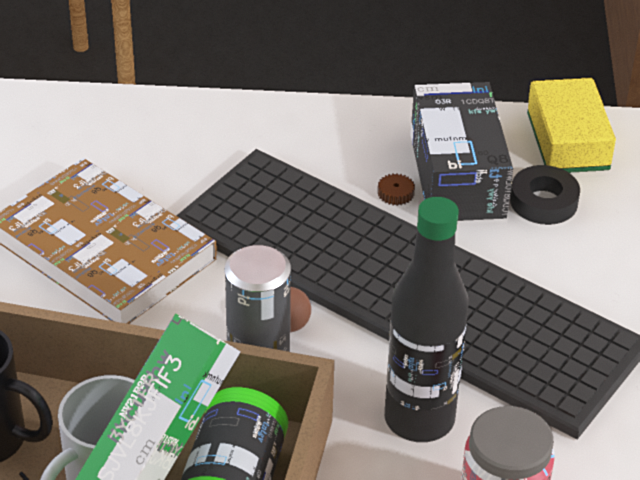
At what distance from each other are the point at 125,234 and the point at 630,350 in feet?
1.523

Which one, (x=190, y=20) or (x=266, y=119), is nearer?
(x=266, y=119)

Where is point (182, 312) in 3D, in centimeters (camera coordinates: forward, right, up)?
(147.5, -12.2, -6.5)

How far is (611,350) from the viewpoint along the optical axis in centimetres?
142.8

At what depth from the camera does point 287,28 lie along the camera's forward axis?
3199 mm

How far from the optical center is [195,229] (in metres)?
1.520

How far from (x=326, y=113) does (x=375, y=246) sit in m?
0.221

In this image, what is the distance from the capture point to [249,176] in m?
1.587

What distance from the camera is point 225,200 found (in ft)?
5.134

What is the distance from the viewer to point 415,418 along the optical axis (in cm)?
135.1

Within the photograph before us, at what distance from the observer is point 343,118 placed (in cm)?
168.2

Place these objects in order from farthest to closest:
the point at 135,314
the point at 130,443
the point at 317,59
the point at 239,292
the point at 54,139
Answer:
the point at 317,59, the point at 54,139, the point at 135,314, the point at 239,292, the point at 130,443

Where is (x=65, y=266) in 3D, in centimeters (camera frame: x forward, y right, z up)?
(148.1, -22.7, -2.4)

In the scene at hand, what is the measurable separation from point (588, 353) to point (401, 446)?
0.617 feet

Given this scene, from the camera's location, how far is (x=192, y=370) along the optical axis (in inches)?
47.54

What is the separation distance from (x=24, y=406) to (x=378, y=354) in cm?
30.6

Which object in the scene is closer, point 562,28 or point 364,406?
point 364,406
